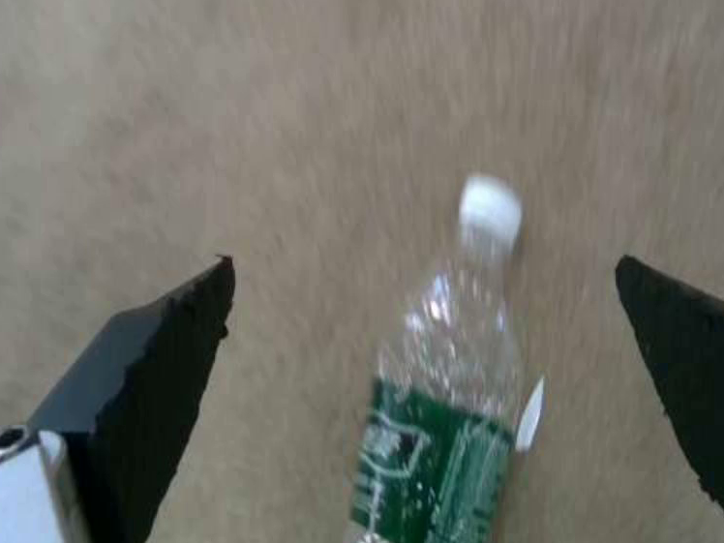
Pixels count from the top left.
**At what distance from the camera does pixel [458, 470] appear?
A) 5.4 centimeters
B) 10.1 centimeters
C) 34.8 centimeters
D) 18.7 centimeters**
D) 18.7 centimeters

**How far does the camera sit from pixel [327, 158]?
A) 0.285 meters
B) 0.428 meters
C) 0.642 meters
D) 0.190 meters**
A) 0.285 meters

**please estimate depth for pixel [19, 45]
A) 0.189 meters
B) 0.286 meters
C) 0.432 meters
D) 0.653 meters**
C) 0.432 meters

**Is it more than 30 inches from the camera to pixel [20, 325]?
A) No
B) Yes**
A) No

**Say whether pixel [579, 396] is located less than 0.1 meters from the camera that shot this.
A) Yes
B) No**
B) No

